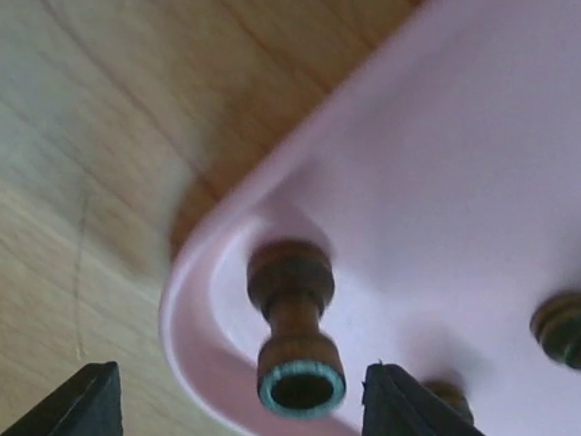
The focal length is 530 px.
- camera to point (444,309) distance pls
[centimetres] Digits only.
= 11.6
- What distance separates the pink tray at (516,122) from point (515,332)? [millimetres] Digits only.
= 51
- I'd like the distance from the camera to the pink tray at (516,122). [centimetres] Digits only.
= 9.5
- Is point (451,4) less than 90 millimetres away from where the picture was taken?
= Yep
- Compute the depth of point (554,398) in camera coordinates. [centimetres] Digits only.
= 13.5
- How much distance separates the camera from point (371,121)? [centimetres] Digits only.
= 9.2
